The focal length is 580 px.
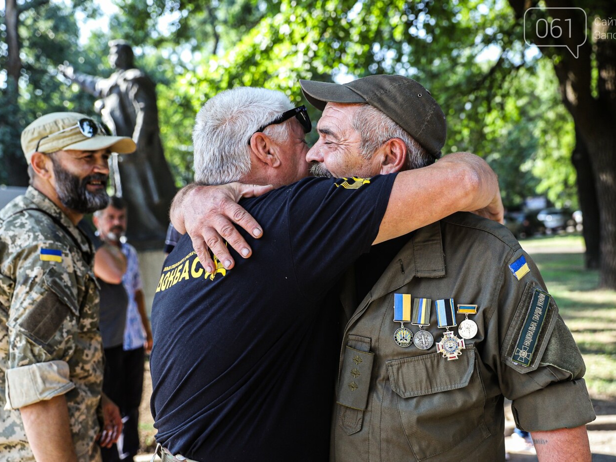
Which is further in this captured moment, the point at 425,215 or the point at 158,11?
the point at 158,11

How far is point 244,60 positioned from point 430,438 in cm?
767

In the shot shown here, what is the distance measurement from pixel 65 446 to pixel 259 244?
4.45 feet

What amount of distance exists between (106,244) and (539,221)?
114 feet

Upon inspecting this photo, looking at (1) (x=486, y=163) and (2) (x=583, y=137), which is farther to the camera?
(2) (x=583, y=137)

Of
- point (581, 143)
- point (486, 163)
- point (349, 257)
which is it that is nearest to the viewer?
point (349, 257)

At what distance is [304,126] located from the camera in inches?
82.3

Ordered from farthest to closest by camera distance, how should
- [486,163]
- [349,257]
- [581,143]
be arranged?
[581,143], [486,163], [349,257]

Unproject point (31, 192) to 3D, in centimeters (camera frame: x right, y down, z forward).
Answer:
(-131, -18, 276)

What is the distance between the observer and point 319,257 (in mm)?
1565

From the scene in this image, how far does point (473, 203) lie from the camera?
1668 mm

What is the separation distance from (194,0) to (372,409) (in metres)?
9.51

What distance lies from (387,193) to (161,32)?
54.3 feet

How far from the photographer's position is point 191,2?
32.1 ft

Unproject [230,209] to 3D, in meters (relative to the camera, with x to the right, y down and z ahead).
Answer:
(-0.22, -0.06, 1.69)

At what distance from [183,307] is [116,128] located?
817 centimetres

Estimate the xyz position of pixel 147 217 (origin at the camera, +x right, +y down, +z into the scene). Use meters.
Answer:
(-2.62, -0.21, 9.53)

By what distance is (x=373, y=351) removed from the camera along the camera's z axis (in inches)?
66.1

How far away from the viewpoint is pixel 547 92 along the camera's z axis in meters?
23.0

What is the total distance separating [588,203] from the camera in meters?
15.1

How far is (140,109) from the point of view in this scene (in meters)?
8.95

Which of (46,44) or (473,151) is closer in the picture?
(473,151)

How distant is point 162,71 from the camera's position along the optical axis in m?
23.5
